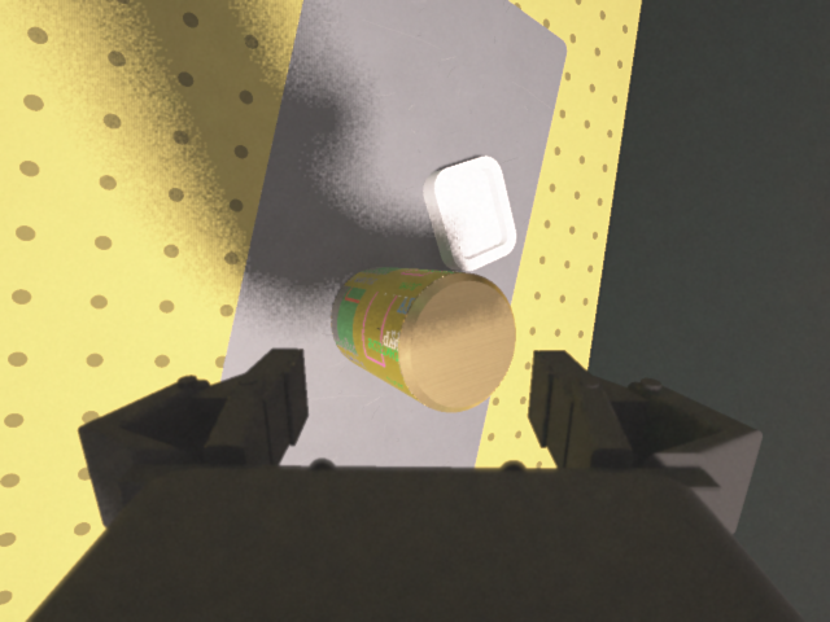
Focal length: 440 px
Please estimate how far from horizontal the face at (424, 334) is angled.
approx. 0°
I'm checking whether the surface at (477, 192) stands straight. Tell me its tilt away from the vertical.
approx. 90°
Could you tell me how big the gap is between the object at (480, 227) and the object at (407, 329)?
approx. 3.2 cm
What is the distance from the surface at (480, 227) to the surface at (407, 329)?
approx. 16.5 cm
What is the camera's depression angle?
approx. 60°
